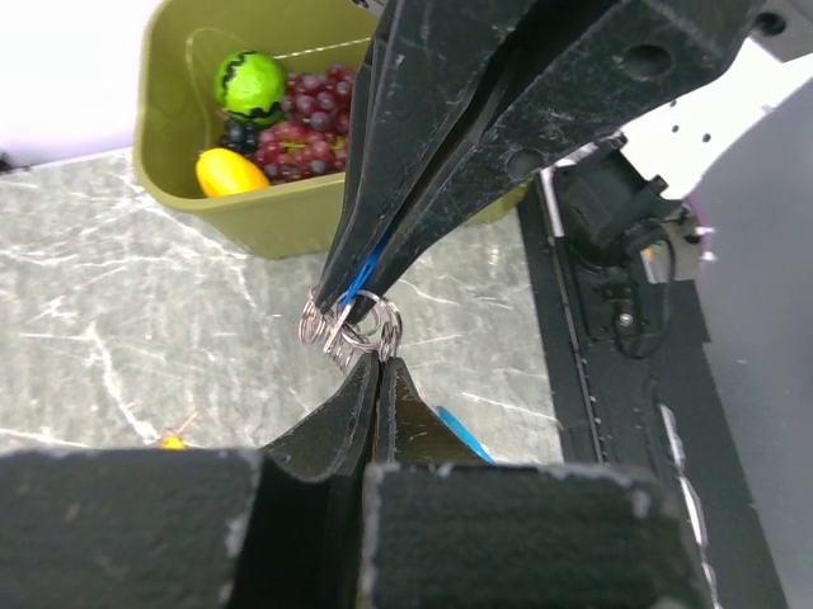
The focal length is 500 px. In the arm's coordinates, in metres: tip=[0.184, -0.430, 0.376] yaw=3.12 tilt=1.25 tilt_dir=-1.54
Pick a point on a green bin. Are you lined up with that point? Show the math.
Green bin: pixel (281, 221)
Spot straight below the gripper: (458, 457)
Offset right in the image: about -0.151 m
Offset up in the image: about 0.202 m
Image right, in the arm's axes = (cos(yaw), sin(yaw)) = (cos(3.12), sin(3.12)) = (-1.000, 0.022)
Image up, in the arm's axes = (-sin(yaw), cos(yaw)) = (-0.022, -1.000)
Move = offset right * image right + offset up * image up = -0.151 * (-1.000, 0.022) + 0.202 * (-0.022, -1.000) = (0.147, -0.205) m
New position = tip + move = (0.184, -0.430) + (0.147, -0.205) = (0.331, -0.635) m
Distance to move = sqrt(0.147^2 + (-0.205)^2) = 0.252 m
Lined up (within 0.02 m)? 0.252 >= 0.02, so no
